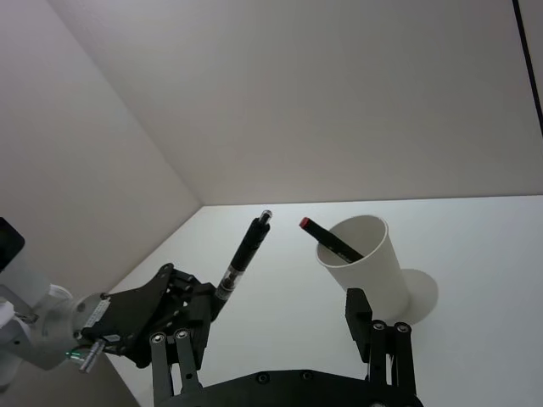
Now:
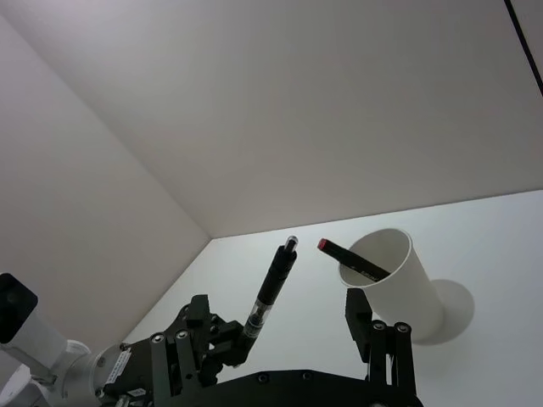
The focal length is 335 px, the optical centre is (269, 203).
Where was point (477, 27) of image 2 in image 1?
[482, 28]
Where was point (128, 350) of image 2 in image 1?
[107, 299]
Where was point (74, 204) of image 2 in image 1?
[68, 155]
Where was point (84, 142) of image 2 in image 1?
[82, 93]
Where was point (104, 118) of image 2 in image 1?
[105, 71]
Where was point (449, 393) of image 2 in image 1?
hidden
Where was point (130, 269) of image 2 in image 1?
[118, 225]
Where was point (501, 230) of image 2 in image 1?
[475, 229]
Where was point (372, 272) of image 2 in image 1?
[347, 254]
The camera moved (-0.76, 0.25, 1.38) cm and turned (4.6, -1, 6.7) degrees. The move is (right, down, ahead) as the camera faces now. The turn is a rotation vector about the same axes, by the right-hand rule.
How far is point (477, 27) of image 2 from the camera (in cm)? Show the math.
Same point in image 1: (482, 28)
Lens distortion: small
Without the rotation = (482, 28) rotated by (-4.6, 1, -6.7) degrees = (462, 36)
Shift in x = 462 - 477 = -15 px
Pixels from centre = 462 - 269 = 193 px
Depth = (focal length × move right - pixels from centre × move ahead) / shift = (335 × (-0.76) - 193 × 1.38) / (-15) = (-254.6 - 266.34) / (-15) = -520.94 / (-15) = 34.7 cm
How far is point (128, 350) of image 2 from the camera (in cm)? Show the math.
Same point in image 1: (107, 299)
Lens distortion: small
Without the rotation = (107, 299) rotated by (-4.6, 1, -6.7) degrees = (124, 346)
Shift in x = 124 - 128 = -4 px, too small to triangulate
Depth by eye ≈ 31.3 cm
